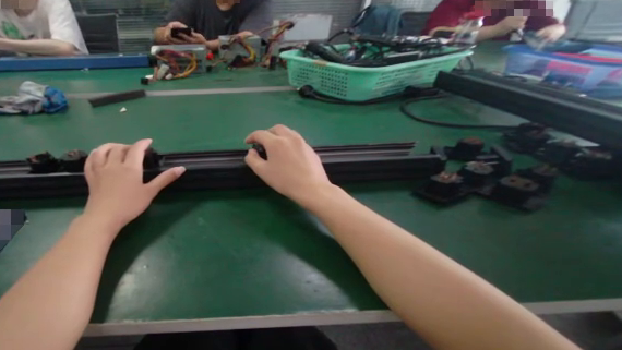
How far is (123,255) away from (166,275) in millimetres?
54

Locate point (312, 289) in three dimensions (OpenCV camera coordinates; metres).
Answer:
(0.002, 0.129, 0.288)

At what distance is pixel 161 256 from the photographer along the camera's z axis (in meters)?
0.295

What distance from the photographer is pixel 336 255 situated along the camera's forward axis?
0.331 meters

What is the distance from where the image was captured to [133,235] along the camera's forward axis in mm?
319

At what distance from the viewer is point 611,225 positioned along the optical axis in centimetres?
44.8

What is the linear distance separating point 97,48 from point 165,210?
1978 mm

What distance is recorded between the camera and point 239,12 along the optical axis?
1.698 m

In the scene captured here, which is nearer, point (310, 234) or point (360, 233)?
point (360, 233)

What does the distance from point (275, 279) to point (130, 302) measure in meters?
0.127

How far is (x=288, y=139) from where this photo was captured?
0.373 m

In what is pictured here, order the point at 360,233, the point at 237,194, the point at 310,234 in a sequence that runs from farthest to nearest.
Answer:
the point at 237,194 → the point at 310,234 → the point at 360,233

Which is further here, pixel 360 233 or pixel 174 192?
pixel 174 192

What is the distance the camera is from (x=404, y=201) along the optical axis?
455mm

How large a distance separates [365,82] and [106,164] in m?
0.616

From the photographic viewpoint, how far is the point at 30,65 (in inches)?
41.02

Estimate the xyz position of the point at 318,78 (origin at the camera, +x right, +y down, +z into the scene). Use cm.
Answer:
(0.9, -29.4, 86.3)

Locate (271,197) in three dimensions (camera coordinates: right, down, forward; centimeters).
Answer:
(-4.7, 3.7, 41.2)

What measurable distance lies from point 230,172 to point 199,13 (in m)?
1.693

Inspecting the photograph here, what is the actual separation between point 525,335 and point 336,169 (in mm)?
286

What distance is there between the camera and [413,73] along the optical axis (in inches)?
38.14

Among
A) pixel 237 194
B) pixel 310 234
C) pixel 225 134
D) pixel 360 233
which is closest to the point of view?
pixel 360 233
